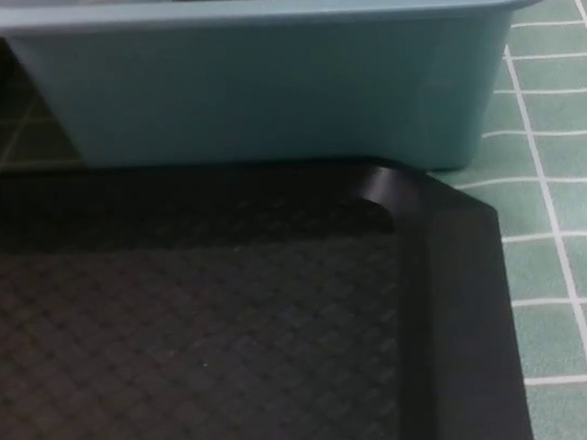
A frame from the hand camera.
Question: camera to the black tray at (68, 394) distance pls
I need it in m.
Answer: 0.327 m

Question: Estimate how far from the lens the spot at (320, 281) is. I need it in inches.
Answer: 14.2 in

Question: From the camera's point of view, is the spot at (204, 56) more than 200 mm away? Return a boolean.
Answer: true

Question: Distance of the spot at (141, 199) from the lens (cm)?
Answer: 40.7 cm

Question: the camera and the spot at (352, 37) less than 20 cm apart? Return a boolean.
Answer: false

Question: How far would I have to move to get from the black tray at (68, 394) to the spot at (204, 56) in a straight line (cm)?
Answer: 13.0 cm

